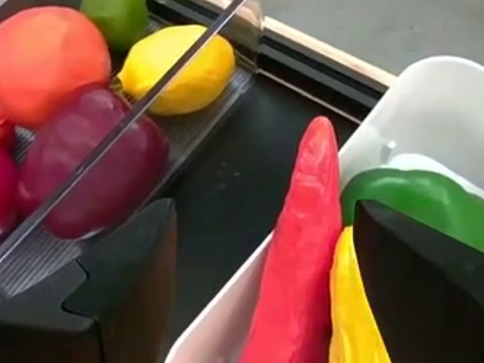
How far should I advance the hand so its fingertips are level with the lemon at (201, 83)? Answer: The lemon at (201, 83) lies ahead of the gripper tips, along the gripper axis, by 7.1 inches.
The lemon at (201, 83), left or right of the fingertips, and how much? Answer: The side-to-side move that centers the gripper on the lemon at (201, 83) is 1.1 inches left.
